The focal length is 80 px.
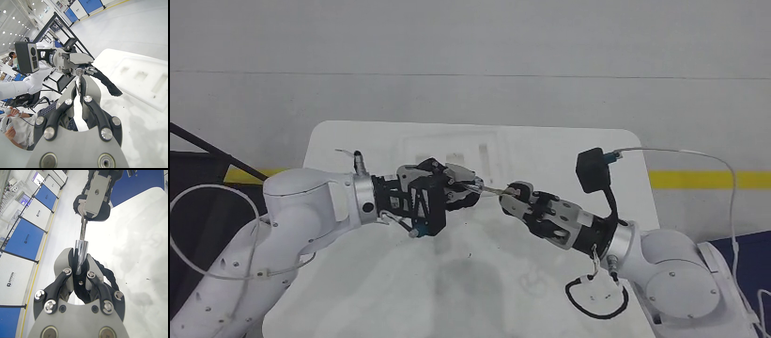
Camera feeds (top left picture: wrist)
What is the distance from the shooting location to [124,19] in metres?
1.779

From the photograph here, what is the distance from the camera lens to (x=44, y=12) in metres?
4.511

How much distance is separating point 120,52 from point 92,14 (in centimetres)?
461.0

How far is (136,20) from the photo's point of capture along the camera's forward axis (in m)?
1.494

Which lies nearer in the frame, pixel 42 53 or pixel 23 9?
pixel 42 53

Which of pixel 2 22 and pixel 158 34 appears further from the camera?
pixel 2 22

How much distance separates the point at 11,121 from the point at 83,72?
944 mm

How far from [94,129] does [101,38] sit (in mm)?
2399

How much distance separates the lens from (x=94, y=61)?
2.298ft

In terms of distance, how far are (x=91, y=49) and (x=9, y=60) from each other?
20.299ft

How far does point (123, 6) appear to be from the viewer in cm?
212.5

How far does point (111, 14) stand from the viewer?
2.357 metres

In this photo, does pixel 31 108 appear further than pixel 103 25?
No

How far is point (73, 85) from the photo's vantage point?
0.114 m

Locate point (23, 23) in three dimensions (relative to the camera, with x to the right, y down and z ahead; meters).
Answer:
(-4.392, -4.378, 4.757)

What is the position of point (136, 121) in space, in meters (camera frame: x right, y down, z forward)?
(0.225, 0.163, 0.329)

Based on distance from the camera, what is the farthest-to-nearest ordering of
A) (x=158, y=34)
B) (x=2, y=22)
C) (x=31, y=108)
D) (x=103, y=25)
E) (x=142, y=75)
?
1. (x=2, y=22)
2. (x=103, y=25)
3. (x=31, y=108)
4. (x=158, y=34)
5. (x=142, y=75)

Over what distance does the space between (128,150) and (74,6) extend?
567.2cm

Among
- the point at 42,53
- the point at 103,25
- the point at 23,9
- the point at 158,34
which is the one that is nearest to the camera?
the point at 42,53

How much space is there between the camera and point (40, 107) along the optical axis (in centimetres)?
215.1

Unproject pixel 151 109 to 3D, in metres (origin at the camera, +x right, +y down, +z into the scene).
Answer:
(0.284, 0.108, 0.312)

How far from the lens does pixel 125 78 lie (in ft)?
1.344

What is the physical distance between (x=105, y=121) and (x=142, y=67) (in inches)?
17.08
